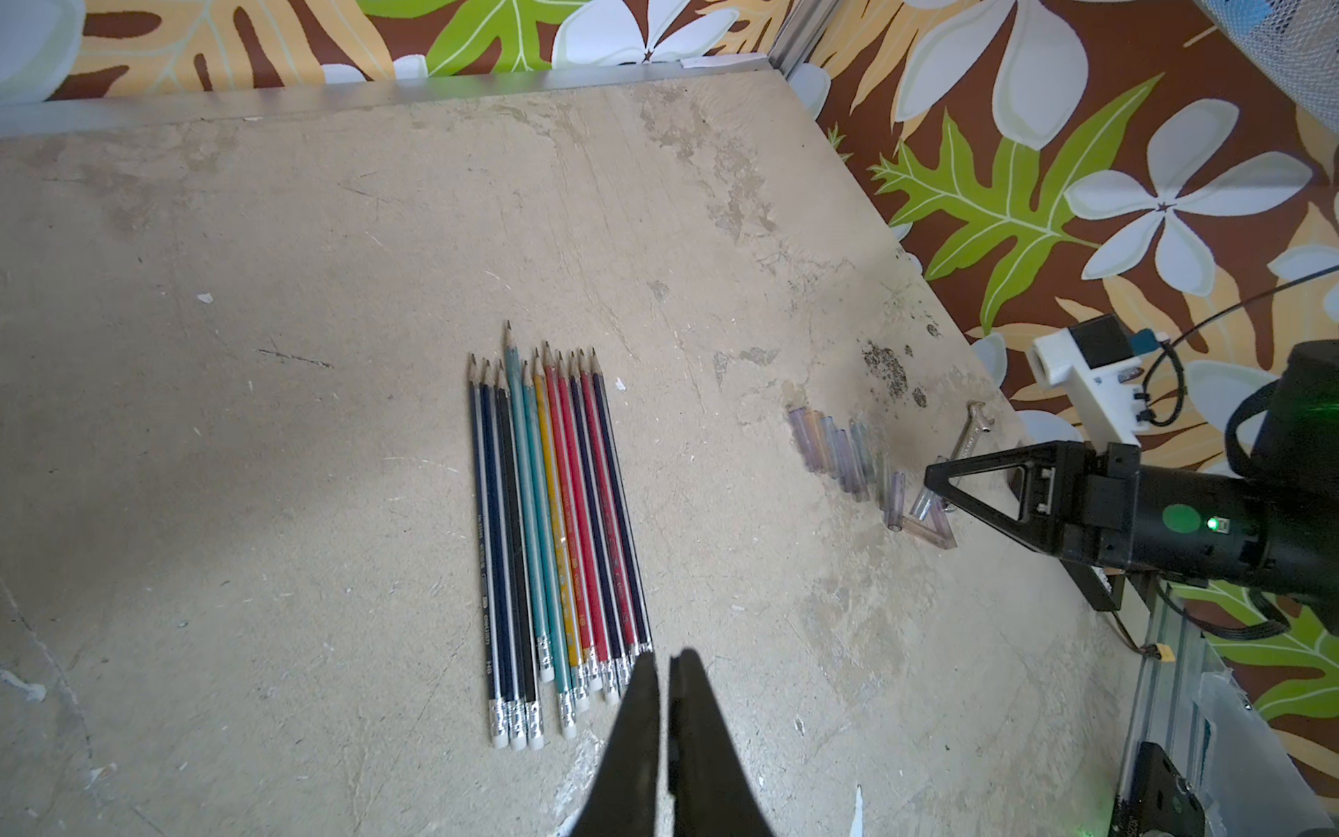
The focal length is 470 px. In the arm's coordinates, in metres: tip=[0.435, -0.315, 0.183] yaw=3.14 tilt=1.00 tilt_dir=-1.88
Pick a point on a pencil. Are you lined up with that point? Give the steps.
Pencil: pixel (509, 347)
Where the gripper would land, going straight down: (521, 672)
Gap right in the picture ~ -0.030 m
Gap up in the picture ~ 0.163 m
Picture right, in the arm's axes = (cos(yaw), sin(yaw)) = (cos(3.14), sin(3.14)) = (-1.000, 0.002)
Picture up, in the arm's axes = (-sin(yaw), cos(yaw)) = (-0.002, -1.000)
Move = gap right * picture right + gap up * picture up = -0.030 * (-1.000, 0.002) + 0.163 * (-0.002, -1.000) = (0.030, -0.163) m
Target = tip + move = (0.435, -0.315) + (0.030, -0.163) = (0.465, -0.478) m
Length of the move = sqrt(0.030**2 + (-0.163)**2) = 0.166 m
Lined up (within 0.02 m)? 0.166 >= 0.02, so no
